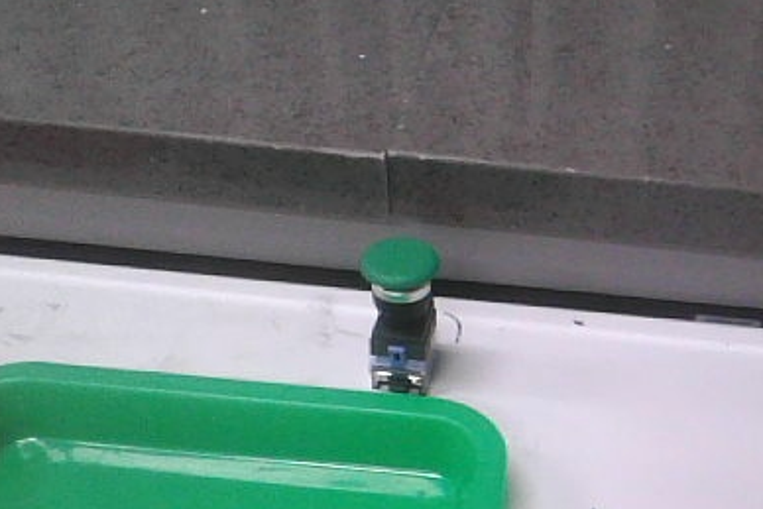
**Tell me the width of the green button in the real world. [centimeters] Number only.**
3.8

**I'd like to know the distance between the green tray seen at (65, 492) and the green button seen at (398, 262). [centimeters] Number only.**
18.4

